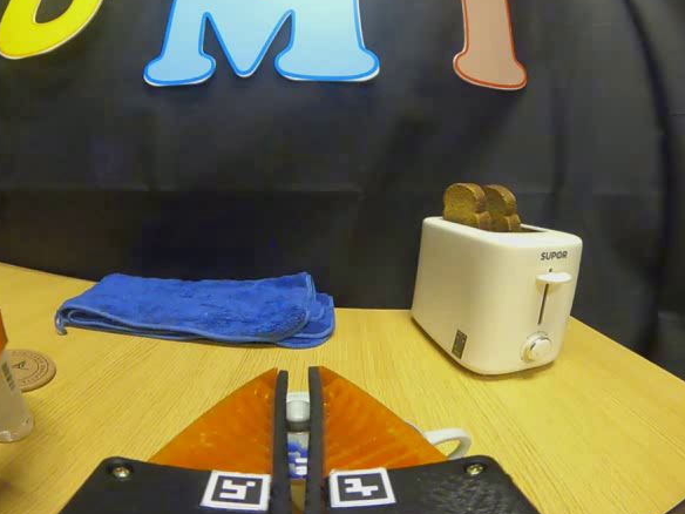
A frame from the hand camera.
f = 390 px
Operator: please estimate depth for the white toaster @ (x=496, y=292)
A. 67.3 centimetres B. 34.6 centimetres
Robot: B
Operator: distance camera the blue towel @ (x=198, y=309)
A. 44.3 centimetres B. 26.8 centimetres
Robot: A
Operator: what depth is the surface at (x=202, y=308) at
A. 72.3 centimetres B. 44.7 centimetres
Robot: B
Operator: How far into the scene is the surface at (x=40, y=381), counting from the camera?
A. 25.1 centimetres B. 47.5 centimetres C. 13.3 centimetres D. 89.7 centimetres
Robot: A
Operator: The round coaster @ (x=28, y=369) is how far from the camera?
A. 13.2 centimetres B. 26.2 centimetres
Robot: B
